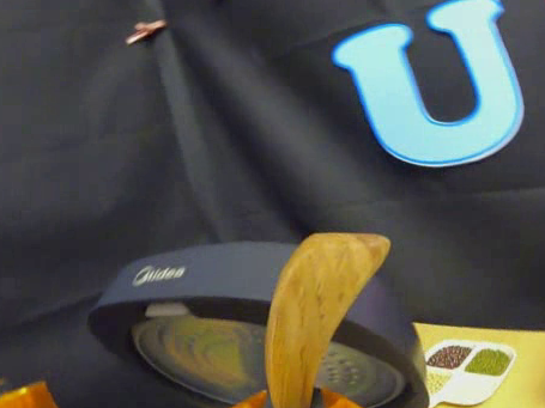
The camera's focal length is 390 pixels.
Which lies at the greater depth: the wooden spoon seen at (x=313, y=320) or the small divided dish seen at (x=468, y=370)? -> small divided dish
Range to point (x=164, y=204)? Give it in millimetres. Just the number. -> 942
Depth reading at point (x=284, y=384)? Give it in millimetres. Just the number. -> 112
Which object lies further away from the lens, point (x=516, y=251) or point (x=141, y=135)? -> point (x=141, y=135)
